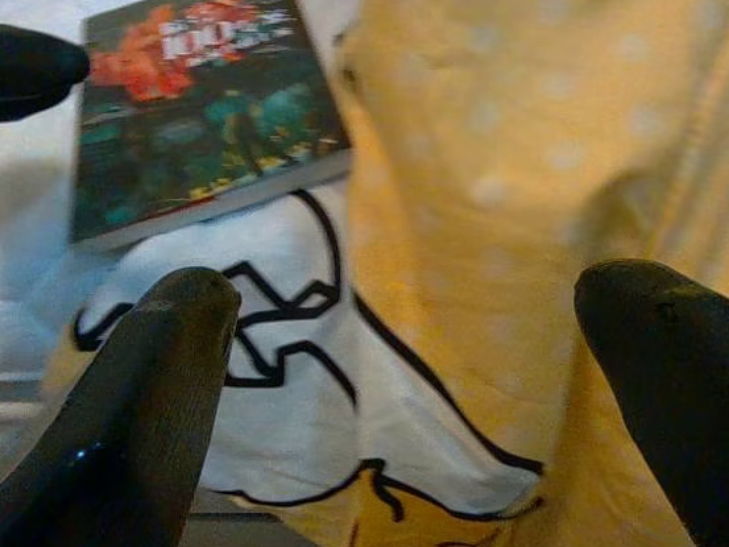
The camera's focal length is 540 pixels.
Prompt: Estimate the distance between the camera and point <675, 79>. Measure in cm. Digits only.
Response: 18.3

Prompt: Could you estimate how far point <522, 49> is from the camera (cm)? Digits only.
Response: 18.3

Prompt: how far away is point <355, 429> from the camera in this shot
Measure in cm. Digits only.
Response: 27.2

Prompt: Guess how far point <347, 240> is from the lens. Measure in cm. Digits only.
Response: 25.1

Prompt: what depth is point <377, 483> at
Measure in cm. Digits only.
Response: 26.3

Prompt: Which one is closer to the lens, point <253, 262> or point <628, 274>, in this image?
Response: point <628, 274>

Prompt: Point <628, 274> and point <347, 240>: distance (cm)? Digits only.
Response: 17.0

